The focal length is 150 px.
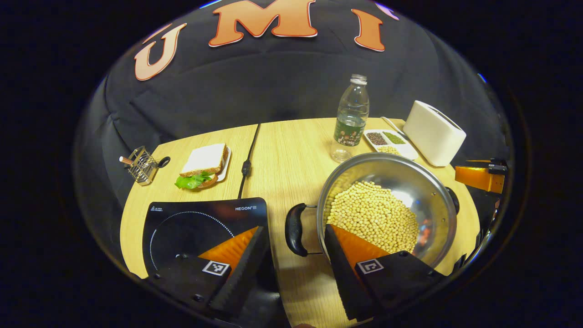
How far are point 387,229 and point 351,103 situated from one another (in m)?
0.26

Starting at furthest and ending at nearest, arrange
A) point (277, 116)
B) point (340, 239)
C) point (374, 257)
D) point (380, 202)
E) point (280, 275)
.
1. point (277, 116)
2. point (380, 202)
3. point (280, 275)
4. point (340, 239)
5. point (374, 257)

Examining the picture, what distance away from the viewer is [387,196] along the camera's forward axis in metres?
0.24

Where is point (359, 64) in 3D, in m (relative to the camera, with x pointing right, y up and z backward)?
(0.255, 0.430, -0.361)

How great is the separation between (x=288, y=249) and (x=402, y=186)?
0.873 ft

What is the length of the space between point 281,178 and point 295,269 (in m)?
0.20

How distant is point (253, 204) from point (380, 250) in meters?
0.18

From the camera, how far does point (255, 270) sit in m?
0.08

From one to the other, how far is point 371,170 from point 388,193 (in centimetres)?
6.9

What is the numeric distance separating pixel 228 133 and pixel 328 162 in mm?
358

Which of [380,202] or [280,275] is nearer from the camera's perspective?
[280,275]

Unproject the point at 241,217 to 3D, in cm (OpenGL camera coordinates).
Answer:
(-7.3, -8.5, -19.3)

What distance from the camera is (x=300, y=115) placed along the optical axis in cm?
52.0

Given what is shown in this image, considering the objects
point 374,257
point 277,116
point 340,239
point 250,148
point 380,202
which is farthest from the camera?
point 277,116

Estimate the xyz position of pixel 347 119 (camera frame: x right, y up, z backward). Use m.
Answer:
(0.109, 0.102, -0.250)

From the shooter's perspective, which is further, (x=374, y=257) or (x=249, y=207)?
(x=249, y=207)

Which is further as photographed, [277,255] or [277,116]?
[277,116]

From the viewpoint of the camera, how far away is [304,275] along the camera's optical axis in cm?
15.6

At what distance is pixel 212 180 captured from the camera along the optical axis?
0.29 meters

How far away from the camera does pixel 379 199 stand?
234mm

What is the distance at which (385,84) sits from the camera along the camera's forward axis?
1.351 feet

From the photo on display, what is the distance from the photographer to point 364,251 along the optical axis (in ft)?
0.27

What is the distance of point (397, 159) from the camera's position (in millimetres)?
240
